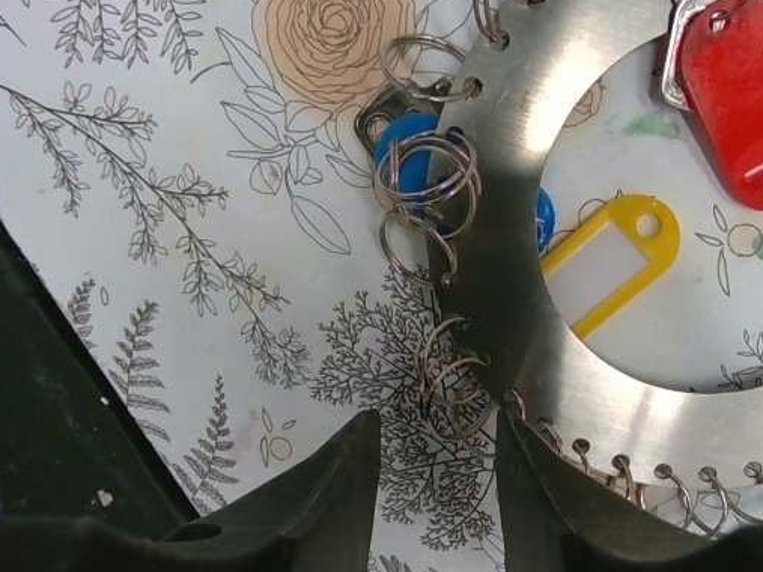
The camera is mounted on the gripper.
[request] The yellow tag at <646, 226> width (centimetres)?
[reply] The yellow tag at <646, 226>: about 2.2 cm.
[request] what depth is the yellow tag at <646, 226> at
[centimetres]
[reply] Its depth is about 14.6 cm.
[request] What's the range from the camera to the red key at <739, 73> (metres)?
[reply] The camera is 0.128 m from the red key at <739, 73>.
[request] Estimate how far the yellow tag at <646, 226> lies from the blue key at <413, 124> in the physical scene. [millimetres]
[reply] Roughly 63 mm.
